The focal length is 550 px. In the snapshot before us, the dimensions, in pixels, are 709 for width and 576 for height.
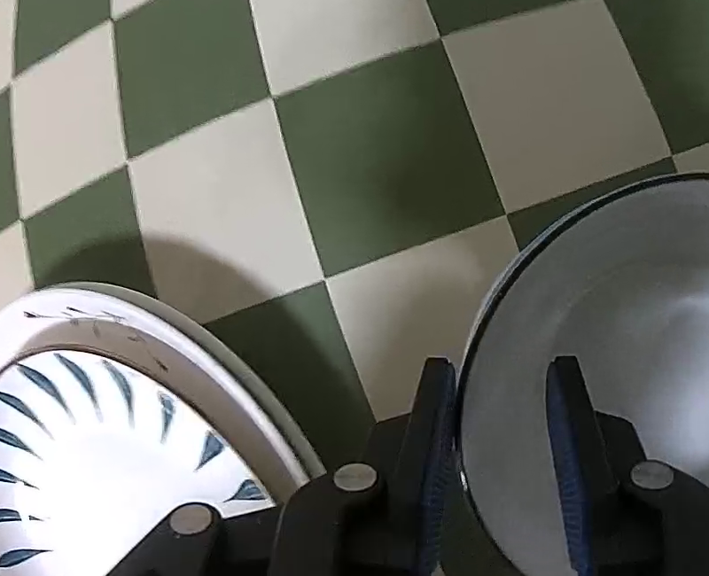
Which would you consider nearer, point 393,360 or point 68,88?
point 393,360

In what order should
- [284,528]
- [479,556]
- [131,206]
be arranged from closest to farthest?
[284,528], [479,556], [131,206]

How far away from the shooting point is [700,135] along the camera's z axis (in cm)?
18.9

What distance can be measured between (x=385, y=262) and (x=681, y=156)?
0.131m

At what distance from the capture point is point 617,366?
0.459 ft

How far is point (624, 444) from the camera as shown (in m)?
0.081

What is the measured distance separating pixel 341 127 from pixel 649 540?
0.189m

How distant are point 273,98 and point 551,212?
12.6cm

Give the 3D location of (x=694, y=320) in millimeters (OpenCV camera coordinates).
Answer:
(93, 11, 130)

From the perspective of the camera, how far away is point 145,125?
233 mm

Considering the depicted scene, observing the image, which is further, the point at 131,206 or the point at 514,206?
the point at 131,206

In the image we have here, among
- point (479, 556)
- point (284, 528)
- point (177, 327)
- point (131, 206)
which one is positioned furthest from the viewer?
point (131, 206)

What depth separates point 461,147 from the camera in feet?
0.680

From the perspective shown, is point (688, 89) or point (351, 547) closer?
point (351, 547)

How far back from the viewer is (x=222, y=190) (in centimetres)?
22.5

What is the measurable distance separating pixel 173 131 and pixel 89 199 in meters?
0.054

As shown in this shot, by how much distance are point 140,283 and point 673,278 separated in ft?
0.688

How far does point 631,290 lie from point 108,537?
0.246 meters

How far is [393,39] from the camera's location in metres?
0.212

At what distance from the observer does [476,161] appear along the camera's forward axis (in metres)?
0.206

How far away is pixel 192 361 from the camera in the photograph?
183mm

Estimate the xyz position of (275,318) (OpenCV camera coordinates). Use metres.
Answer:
(-0.033, 0.013, 0.221)

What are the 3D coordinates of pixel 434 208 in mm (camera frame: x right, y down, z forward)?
(31, -31, 209)
